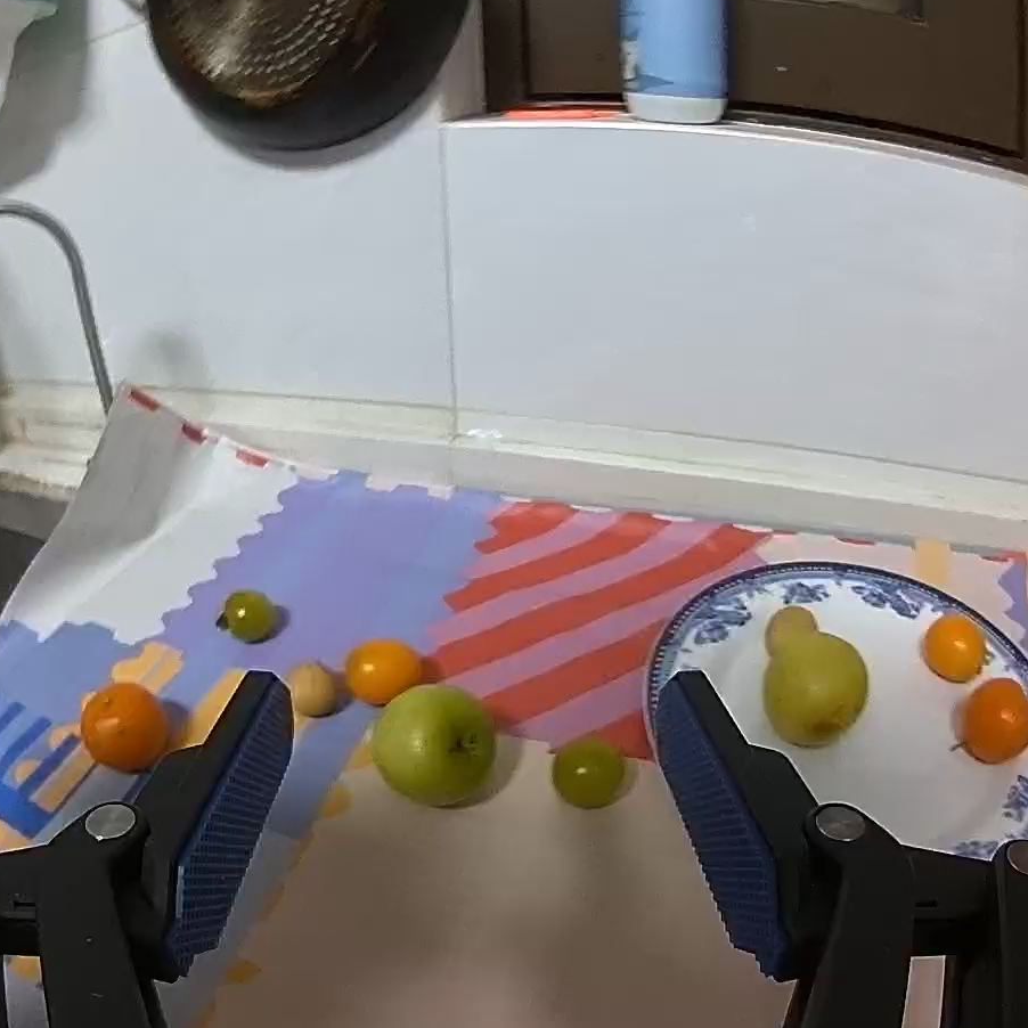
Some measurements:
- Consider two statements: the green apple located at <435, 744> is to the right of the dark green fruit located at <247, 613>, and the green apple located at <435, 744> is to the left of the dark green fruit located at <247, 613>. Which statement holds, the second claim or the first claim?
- the first claim
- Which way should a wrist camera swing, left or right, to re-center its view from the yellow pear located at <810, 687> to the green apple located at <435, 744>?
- left
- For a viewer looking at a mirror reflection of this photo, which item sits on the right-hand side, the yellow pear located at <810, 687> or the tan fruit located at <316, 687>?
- the tan fruit
